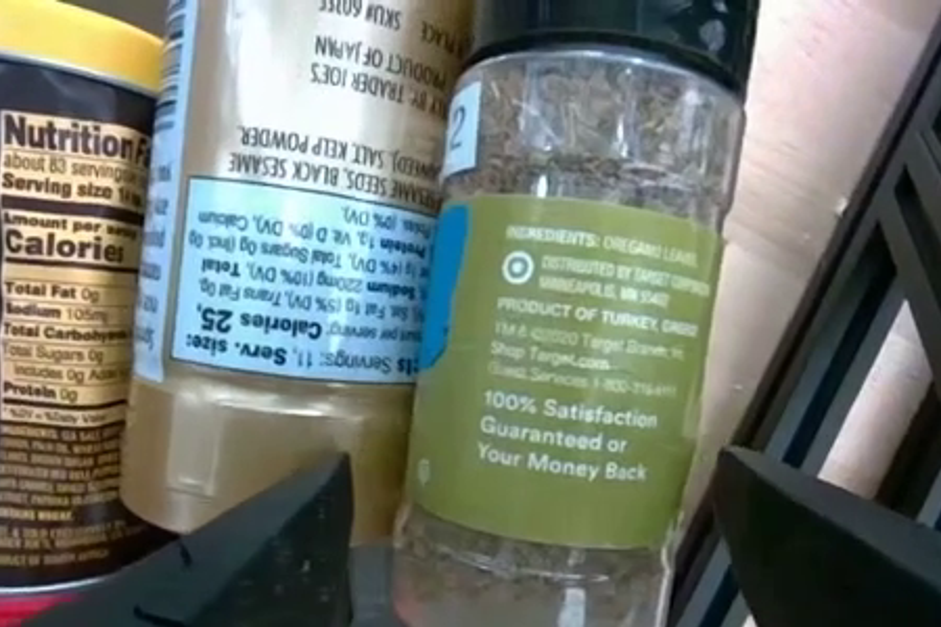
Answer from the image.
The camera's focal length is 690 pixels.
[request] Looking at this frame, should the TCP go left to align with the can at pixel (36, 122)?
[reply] Yes.
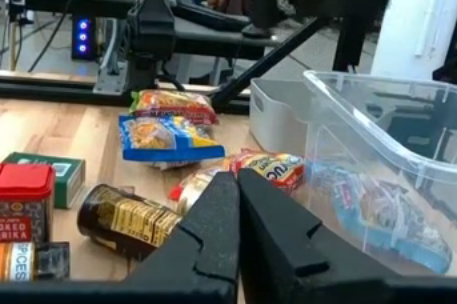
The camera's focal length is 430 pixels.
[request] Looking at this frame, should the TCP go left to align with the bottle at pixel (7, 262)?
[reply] Yes.
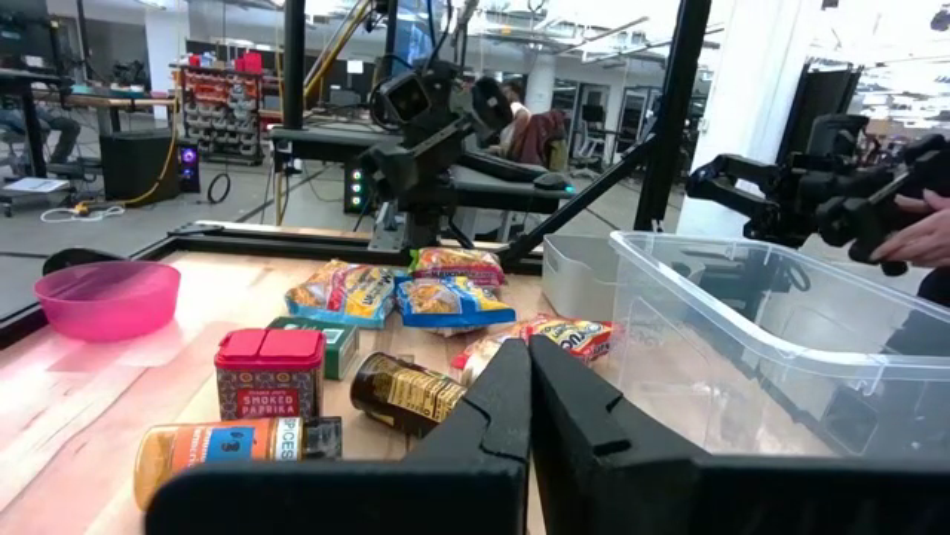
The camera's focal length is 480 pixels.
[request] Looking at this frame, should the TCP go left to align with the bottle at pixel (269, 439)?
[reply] Yes.
